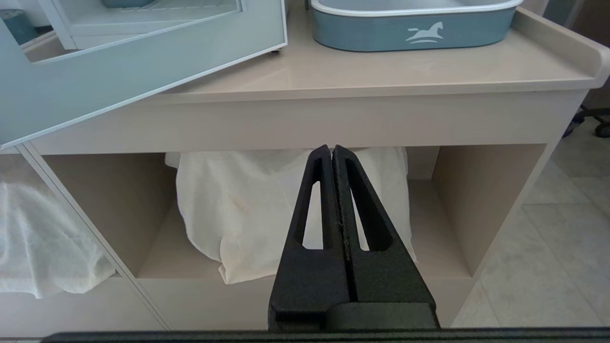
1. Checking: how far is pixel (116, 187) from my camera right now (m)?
0.696 m
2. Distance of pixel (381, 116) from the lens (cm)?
43.3 cm
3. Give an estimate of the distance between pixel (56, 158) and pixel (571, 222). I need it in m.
1.698 m
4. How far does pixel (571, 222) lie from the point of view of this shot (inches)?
49.5 in
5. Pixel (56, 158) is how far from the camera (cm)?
53.9 cm
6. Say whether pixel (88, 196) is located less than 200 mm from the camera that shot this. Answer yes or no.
no
